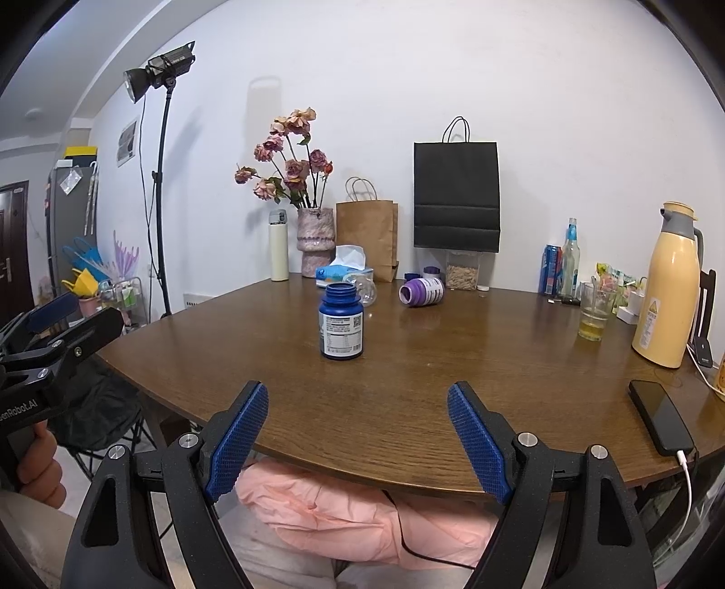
Input: Suppose the blue bottle seen at 340,309 doesn't move. Would the tissue box seen at 326,275 have to travel farther from the camera or closer to the camera to reach it?
Output: Closer
Input: is the blue bottle seen at 340,309 more than 9.6 cm across
(yes/no)
Output: No
